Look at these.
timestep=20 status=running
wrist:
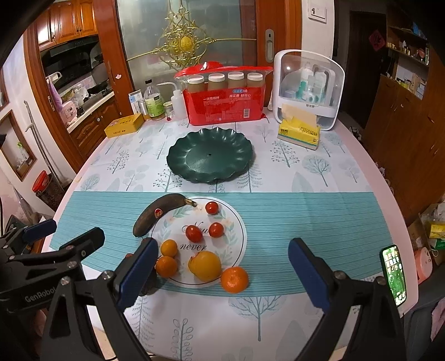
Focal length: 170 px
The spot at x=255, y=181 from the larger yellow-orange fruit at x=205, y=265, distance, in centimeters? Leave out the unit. 24.0
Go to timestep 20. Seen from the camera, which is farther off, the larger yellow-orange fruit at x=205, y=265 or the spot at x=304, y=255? larger yellow-orange fruit at x=205, y=265
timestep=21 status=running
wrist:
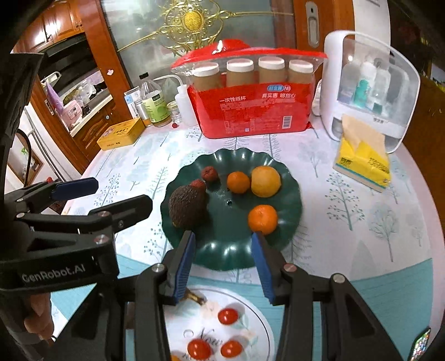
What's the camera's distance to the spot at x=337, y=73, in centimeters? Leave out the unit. 22.8
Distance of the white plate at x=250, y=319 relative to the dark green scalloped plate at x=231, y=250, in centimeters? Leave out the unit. 11.1
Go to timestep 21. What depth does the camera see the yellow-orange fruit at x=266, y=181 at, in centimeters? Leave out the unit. 26.4
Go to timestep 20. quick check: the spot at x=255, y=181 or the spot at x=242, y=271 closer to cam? spot at x=242, y=271
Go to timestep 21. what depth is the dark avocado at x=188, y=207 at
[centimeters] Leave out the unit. 24.9
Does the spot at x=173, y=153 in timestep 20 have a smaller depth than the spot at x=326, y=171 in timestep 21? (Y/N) N
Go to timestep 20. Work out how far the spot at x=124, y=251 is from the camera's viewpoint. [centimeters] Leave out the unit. 30.9
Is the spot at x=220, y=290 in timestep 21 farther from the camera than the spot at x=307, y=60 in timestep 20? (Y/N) N
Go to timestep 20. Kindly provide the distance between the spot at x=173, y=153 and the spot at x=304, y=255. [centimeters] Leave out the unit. 45.8
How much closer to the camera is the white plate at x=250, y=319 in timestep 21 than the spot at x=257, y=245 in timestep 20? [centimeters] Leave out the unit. 12.5
